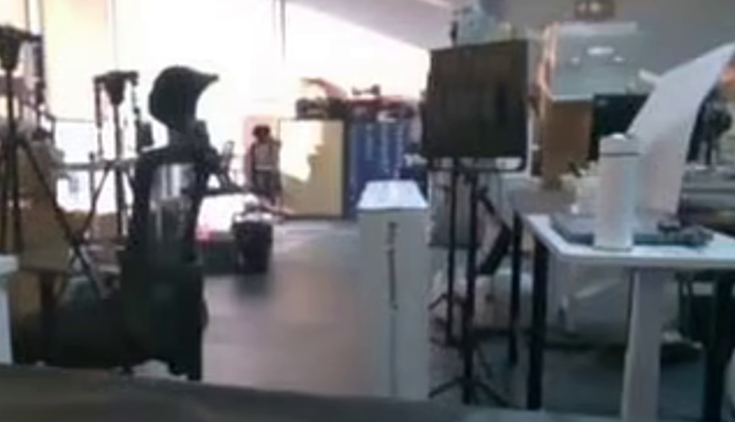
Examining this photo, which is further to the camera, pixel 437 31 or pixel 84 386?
pixel 437 31

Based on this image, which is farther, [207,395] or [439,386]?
[439,386]

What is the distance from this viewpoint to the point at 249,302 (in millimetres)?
4288

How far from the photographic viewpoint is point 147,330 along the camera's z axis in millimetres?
1988

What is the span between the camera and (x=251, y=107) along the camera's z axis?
7.041 meters

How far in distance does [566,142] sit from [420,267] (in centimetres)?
396.9

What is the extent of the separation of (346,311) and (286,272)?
106.4 cm

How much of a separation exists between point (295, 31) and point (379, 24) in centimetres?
73.9

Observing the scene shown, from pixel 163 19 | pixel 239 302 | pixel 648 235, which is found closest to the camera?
pixel 648 235

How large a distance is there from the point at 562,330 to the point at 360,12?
417.2 cm

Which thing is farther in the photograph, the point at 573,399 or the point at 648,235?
the point at 573,399

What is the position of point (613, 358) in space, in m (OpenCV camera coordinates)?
(1.032, 0.627, 3.294)

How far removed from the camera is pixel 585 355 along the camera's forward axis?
331.9cm

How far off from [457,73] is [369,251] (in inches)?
45.79

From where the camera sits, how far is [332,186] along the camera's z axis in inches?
275.25

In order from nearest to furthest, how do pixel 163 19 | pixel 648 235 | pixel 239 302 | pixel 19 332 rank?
pixel 648 235 → pixel 19 332 → pixel 239 302 → pixel 163 19

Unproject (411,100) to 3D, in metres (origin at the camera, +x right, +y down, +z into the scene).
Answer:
(0.372, -0.968, 6.979)

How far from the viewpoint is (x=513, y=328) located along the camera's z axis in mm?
3265

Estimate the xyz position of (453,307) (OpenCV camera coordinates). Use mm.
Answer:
(402, 464, 3684)

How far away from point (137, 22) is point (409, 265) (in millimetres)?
5984

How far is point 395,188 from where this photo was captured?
1.595 m

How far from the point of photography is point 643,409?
1.447 metres

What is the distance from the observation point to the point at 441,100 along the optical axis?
232.5cm
